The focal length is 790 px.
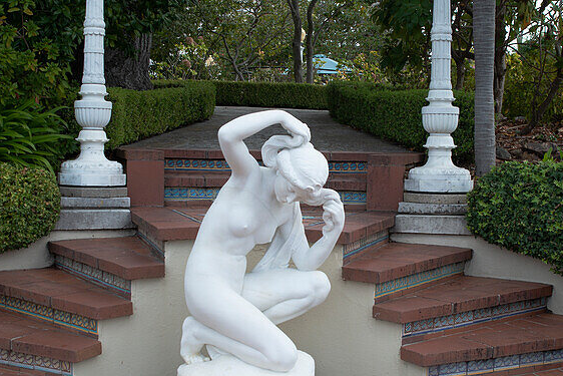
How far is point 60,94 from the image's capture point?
6.77 metres

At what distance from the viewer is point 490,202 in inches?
217

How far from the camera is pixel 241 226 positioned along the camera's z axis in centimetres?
384

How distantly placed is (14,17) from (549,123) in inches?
248

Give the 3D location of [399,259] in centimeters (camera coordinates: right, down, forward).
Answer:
(78, 47, 518)

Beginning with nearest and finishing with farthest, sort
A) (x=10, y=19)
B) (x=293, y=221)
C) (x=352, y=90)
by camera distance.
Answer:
(x=293, y=221) < (x=10, y=19) < (x=352, y=90)

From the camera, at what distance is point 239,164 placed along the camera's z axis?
3825 mm

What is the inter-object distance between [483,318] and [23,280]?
9.95 ft

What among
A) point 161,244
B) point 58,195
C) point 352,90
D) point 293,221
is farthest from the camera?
point 352,90

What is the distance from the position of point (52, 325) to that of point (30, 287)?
371 millimetres

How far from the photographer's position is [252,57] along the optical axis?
23611mm

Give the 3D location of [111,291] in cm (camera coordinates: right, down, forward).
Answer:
(-107, 65, 501)

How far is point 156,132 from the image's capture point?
8.95 m

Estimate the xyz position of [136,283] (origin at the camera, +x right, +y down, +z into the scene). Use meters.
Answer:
(-0.86, 0.57, 4.74)

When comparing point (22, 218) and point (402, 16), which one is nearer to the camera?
point (22, 218)

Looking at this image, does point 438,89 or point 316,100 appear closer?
point 438,89

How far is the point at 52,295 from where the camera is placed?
490cm

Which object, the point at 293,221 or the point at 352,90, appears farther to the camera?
the point at 352,90

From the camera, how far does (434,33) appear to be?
6145 mm

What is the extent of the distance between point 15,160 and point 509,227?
11.8ft

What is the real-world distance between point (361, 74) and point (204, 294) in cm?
1707

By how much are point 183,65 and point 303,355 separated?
62.9ft

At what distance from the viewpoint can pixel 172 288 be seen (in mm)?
4846
